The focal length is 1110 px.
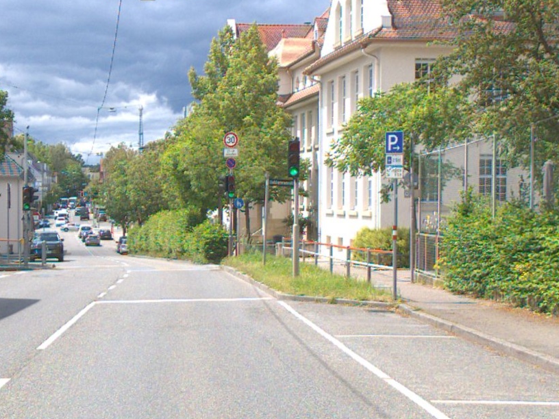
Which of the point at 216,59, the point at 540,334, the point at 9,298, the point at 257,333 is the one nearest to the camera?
the point at 540,334

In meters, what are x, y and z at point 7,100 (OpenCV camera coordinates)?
(-16.23, -6.23, 64.96)

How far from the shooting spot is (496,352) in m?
14.9

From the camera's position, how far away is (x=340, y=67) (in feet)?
181

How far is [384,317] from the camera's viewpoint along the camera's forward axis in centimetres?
2044

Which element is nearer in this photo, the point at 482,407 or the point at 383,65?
the point at 482,407

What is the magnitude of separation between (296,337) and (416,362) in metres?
3.22

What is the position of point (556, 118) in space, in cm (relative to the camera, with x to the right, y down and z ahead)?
(479, -152, 1991)

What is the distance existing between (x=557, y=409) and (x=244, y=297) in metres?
15.8

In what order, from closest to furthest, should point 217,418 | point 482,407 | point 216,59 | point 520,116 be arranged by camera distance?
point 217,418, point 482,407, point 520,116, point 216,59

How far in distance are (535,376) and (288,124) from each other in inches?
2565

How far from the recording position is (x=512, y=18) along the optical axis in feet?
61.6

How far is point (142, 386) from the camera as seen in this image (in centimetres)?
1104

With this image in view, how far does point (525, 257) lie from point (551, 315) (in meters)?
1.90

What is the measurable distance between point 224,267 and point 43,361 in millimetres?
26733

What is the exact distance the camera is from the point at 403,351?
1474 cm

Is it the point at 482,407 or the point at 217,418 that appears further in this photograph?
the point at 482,407

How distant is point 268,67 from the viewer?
77519mm

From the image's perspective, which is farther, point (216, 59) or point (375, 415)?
point (216, 59)

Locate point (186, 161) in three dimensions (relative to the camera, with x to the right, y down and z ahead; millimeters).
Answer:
(-3976, -1949, 47341)

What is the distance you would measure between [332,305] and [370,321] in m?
3.27

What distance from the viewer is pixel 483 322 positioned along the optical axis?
17.9m

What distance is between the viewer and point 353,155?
122 feet
